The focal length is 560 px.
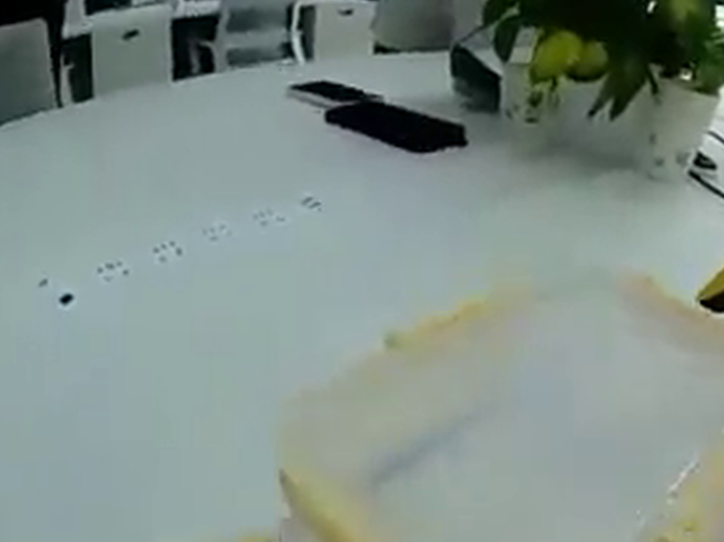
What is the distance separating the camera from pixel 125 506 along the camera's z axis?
205 mm

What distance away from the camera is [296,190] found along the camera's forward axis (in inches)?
18.64

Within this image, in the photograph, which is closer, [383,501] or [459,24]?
[383,501]

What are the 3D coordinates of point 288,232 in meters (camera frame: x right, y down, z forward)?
(-0.055, -0.028, 0.407)

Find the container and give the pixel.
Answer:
(519, 464)

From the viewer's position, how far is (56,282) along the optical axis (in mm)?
348

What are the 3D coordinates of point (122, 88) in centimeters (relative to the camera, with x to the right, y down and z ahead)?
(-123.3, -90.1, 250.3)

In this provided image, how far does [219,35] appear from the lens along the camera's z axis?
2.71 metres

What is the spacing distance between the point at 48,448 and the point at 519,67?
632mm

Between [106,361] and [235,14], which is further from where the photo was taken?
[235,14]

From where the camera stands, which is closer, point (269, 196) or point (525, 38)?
point (269, 196)

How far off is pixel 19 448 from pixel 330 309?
0.637 ft

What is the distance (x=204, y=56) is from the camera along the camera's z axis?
2.73 metres

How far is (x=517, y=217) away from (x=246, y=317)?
0.24 m

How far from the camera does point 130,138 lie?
608mm

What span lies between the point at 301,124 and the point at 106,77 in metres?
2.30

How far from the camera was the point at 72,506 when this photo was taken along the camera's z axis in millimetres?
202

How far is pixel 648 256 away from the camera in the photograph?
396 millimetres
